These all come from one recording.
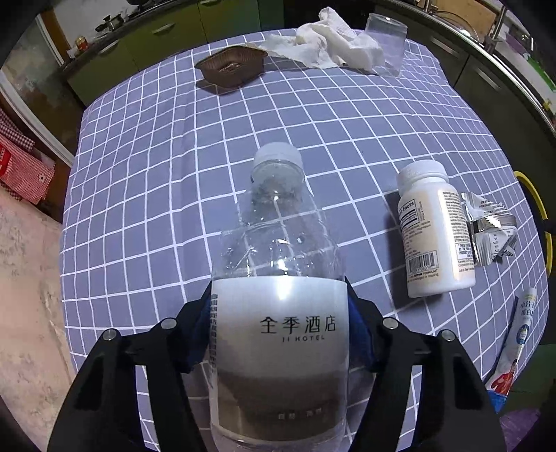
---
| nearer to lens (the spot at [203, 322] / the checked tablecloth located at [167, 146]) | the spot at [203, 322] |
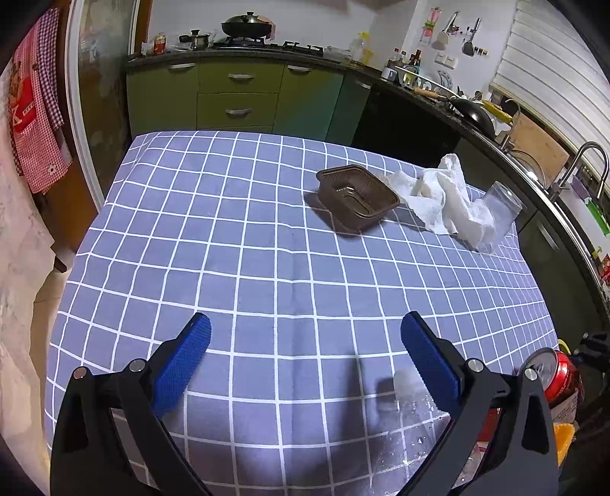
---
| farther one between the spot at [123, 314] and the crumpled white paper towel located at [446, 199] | the crumpled white paper towel located at [446, 199] |
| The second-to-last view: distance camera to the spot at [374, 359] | 2.4 inches |
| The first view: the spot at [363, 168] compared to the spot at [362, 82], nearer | the spot at [363, 168] |
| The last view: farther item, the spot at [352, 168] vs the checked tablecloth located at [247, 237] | the spot at [352, 168] |
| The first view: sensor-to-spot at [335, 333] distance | 2.8 inches |
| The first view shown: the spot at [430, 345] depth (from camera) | 2.4 inches |
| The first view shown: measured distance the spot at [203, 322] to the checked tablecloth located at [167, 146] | 6.5 inches |
